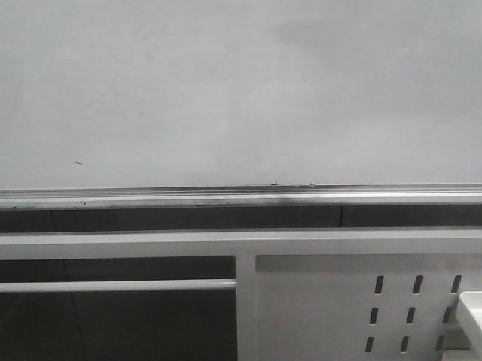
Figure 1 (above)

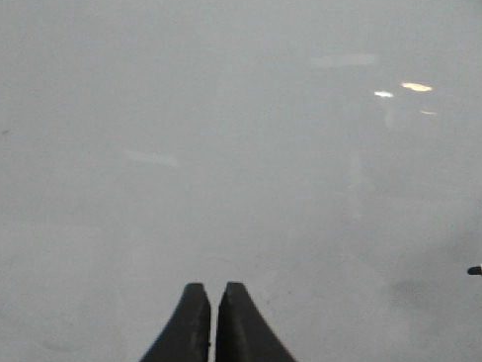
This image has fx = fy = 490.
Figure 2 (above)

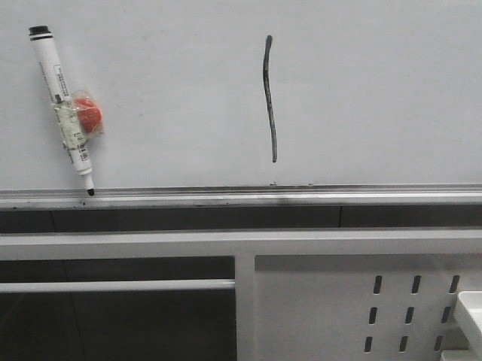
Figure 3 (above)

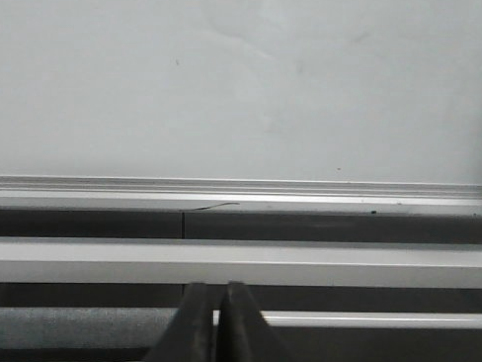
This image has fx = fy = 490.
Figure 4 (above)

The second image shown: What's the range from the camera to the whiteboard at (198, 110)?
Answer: 0.221 m
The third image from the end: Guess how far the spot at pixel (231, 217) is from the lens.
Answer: 0.243 m
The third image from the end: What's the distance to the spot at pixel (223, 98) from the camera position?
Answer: 0.228 m
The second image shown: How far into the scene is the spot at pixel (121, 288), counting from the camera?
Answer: 0.215 m
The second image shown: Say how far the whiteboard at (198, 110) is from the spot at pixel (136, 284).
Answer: 0.084 m
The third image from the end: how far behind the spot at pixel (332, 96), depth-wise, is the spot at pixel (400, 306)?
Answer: 0.075 m
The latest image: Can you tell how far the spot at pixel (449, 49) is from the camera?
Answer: 0.225 m
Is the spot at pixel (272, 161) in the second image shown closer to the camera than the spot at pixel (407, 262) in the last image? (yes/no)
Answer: yes
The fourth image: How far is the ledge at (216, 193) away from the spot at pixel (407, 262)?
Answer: 0.127 m
